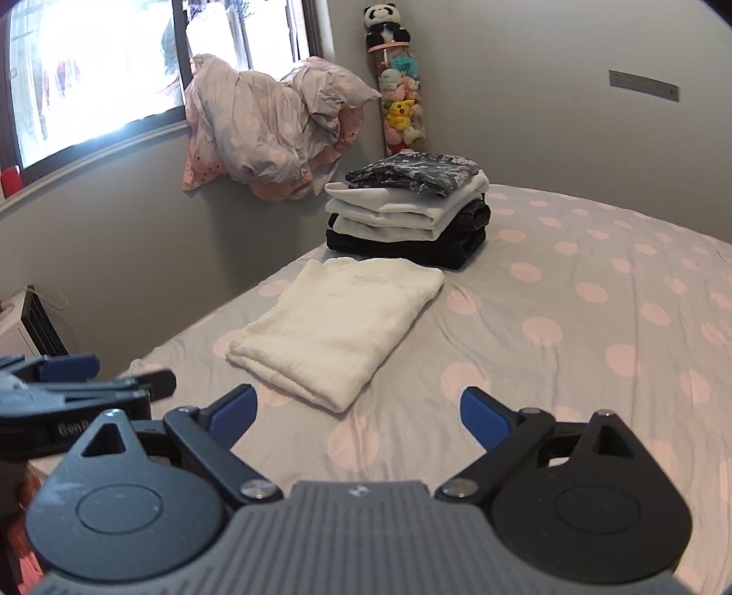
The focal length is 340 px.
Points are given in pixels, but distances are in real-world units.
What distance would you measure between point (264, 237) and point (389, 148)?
1144 mm

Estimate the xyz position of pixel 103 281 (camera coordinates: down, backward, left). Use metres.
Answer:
(-0.114, -1.116, 1.042)

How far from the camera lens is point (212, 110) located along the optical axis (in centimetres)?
108.7

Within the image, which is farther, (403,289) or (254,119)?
(254,119)

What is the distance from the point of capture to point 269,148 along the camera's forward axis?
1.13m

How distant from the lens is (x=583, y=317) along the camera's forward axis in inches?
20.47

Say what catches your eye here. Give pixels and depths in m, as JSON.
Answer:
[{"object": "folded white garment", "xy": [341, 321], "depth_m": 0.564}]

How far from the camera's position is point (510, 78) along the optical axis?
1579 millimetres

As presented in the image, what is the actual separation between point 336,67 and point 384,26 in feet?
1.93

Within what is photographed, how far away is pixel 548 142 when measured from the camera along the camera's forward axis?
164.0 cm

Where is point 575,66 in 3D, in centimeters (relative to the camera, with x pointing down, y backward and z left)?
(-137.7, -128.8, -122.3)

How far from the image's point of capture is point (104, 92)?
3.086ft

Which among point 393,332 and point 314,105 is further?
point 314,105

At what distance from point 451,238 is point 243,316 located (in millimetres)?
456

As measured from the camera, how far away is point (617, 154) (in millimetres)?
1383

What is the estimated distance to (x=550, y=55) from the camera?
134.4 cm

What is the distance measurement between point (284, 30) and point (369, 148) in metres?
1.12

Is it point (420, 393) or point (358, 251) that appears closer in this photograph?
point (420, 393)
